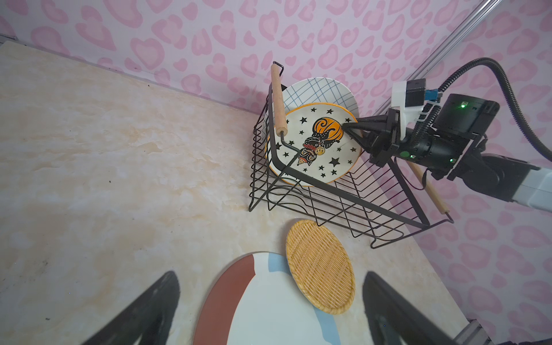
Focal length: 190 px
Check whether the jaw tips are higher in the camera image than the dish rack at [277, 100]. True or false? False.
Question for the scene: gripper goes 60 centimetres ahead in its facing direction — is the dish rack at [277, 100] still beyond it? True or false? false
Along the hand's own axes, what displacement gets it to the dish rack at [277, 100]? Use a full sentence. Move the gripper 21 millimetres to the right, 42 millimetres up and 296 millimetres forward.
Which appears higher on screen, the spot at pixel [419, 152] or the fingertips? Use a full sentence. In the photo, the spot at pixel [419, 152] appears higher than the fingertips.
